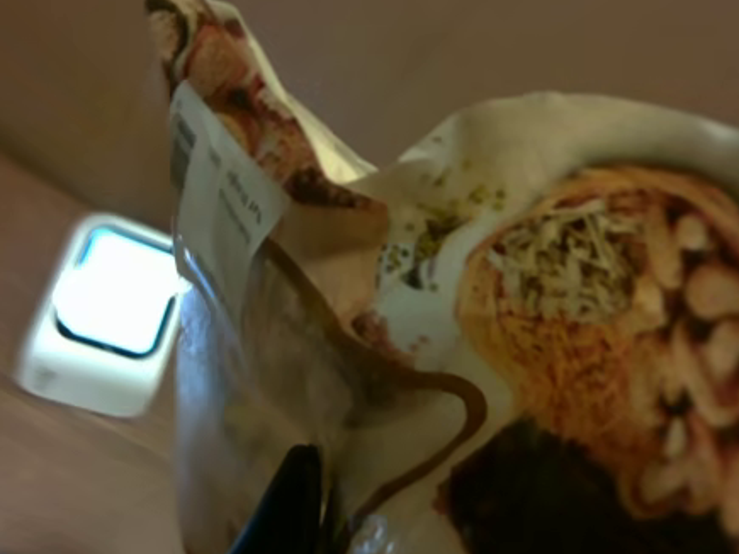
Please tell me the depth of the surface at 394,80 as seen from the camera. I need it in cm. About 32.9 centimeters.
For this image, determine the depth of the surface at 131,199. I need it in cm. About 46.6 centimeters.
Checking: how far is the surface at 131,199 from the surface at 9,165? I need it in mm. About 103 millimeters.
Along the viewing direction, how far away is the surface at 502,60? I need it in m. About 0.305 meters.
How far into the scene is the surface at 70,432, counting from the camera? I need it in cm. About 37.4 centimeters.
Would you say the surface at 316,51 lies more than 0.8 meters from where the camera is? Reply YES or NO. NO.
